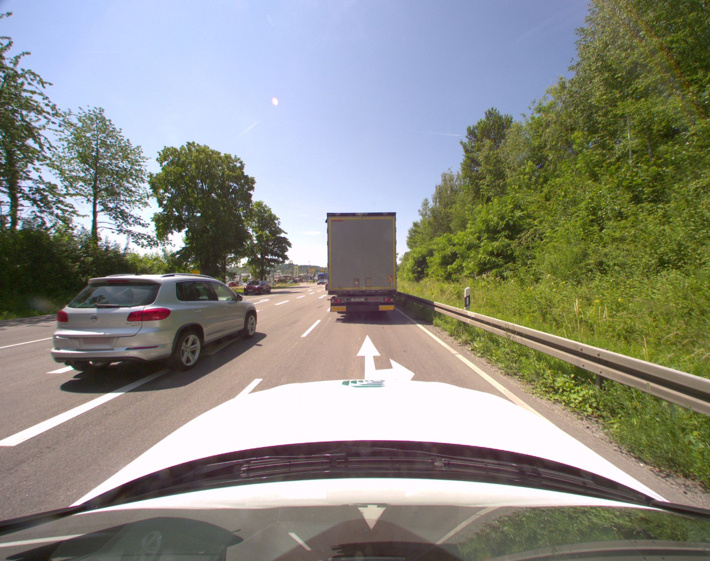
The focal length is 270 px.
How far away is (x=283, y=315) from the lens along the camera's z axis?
38.7 ft

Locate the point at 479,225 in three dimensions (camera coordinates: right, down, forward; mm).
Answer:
(7107, -3166, 15774)

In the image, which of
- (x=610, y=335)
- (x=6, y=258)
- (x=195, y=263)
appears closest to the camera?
(x=610, y=335)

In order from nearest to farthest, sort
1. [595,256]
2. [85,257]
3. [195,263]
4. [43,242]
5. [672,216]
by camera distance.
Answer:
[672,216]
[595,256]
[43,242]
[85,257]
[195,263]

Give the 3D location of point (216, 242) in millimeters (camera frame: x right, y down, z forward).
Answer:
(-16354, -4070, 30267)

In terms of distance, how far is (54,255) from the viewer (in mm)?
18552

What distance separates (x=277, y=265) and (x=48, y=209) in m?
45.9

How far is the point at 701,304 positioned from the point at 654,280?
1.83 m

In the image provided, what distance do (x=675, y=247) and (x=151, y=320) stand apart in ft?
38.3

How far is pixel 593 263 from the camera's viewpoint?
8.50 metres

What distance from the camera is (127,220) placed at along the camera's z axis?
83.3ft

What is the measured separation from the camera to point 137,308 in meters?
3.73

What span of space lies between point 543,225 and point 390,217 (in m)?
9.05

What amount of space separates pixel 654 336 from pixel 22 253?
3082cm

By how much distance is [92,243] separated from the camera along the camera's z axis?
23104 millimetres

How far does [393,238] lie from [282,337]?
521 centimetres

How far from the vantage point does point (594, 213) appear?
33.6ft

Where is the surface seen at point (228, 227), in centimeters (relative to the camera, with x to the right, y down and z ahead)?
(-1493, -575, 3020)

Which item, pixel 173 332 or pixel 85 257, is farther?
pixel 85 257

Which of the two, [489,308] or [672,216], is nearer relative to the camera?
[672,216]

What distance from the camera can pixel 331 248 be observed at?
9.90 metres

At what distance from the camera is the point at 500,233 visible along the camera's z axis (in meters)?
13.7

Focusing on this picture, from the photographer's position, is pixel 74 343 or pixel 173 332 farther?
pixel 173 332
